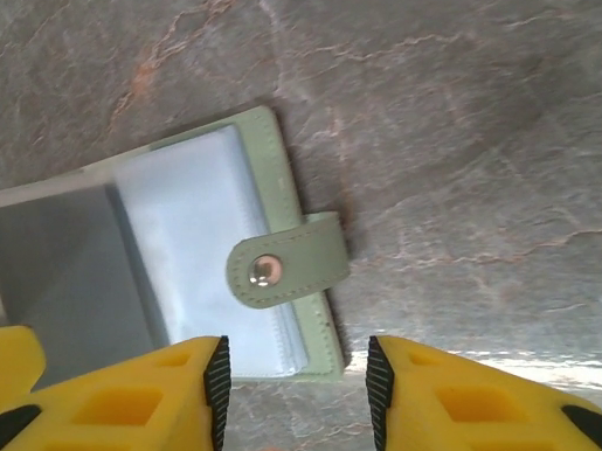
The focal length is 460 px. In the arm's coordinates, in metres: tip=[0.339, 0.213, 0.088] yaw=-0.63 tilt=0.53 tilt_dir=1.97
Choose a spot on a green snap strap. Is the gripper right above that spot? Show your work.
Green snap strap: pixel (286, 265)
Going straight down, the gripper lands at: (390, 252)
Offset right in the picture ≈ -0.024 m
Offset up in the picture ≈ 0.002 m
Picture right, in the arm's axes = (cos(yaw), sin(yaw)) = (cos(-0.63), sin(-0.63)) = (0.808, -0.589)
Picture up, in the arm's axes = (-sin(yaw), cos(yaw)) = (0.589, 0.808)
Move = offset right * picture right + offset up * picture up = -0.024 * (0.808, -0.589) + 0.002 * (0.589, 0.808) = (-0.018, 0.016) m
New position = tip + move = (0.339, 0.213) + (-0.018, 0.016) = (0.321, 0.229) m
Length of the move = sqrt((-0.018)^2 + 0.016^2) = 0.024 m
Lined up (within 0.02 m)? 0.024 >= 0.02, so no
